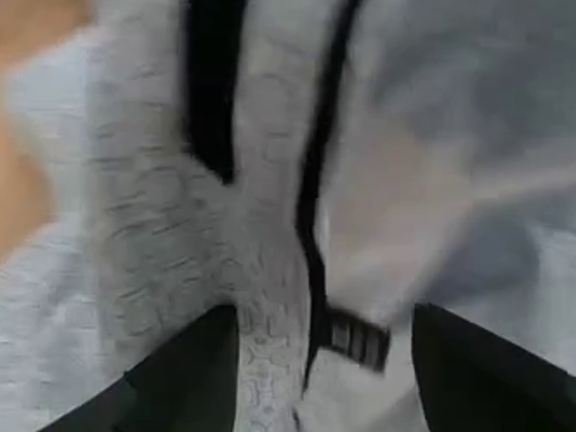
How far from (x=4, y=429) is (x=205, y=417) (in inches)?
5.98

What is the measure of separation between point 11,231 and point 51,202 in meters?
0.02

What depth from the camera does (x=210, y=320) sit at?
0.10 m

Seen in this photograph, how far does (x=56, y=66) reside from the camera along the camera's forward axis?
0.21 metres

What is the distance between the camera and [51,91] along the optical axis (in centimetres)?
21.0

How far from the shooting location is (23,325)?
0.653 ft

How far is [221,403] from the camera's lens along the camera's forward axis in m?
0.09

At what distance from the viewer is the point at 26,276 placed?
0.20 meters

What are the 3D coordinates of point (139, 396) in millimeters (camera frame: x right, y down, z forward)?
(-18, 22, 67)

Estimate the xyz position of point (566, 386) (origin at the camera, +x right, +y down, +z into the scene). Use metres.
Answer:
(0.036, 0.022, 0.071)

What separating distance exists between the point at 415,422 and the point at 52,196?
6.14 inches

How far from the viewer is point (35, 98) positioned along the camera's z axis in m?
0.21

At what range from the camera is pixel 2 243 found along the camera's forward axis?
0.680 ft

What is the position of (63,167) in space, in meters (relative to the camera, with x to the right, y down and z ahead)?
(-0.084, -0.018, 0.210)

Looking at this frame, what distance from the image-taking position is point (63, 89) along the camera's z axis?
211 millimetres
